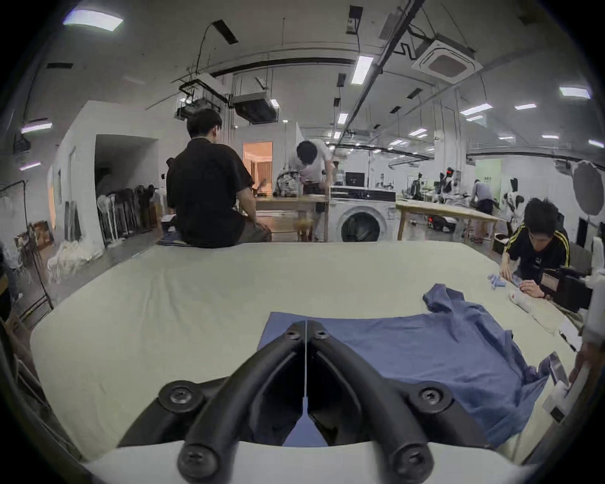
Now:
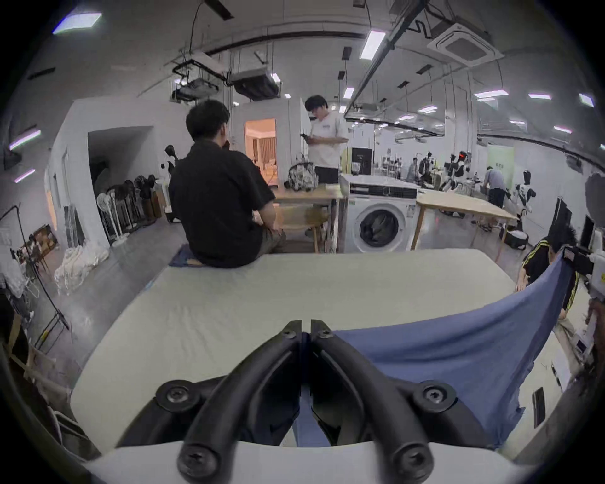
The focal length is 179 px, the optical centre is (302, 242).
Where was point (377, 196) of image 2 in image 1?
[357, 199]
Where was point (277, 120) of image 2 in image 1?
[274, 143]
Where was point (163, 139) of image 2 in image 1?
[165, 152]
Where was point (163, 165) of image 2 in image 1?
[162, 176]
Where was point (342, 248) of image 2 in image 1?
hidden
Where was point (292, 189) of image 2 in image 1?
[279, 196]
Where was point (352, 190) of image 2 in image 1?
[332, 194]
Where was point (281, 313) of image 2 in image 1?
[248, 276]
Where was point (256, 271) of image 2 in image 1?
[235, 254]
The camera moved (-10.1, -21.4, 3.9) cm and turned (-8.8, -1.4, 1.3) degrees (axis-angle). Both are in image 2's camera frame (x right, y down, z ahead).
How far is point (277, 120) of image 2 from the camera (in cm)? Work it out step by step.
Same point in image 1: (274, 143)
Lens distortion: too large to triangulate
Estimated depth ≈ 512.0 cm
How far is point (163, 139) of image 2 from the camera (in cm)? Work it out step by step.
Same point in image 1: (165, 152)
Lens distortion: too large to triangulate
Estimated depth ≈ 321.2 cm
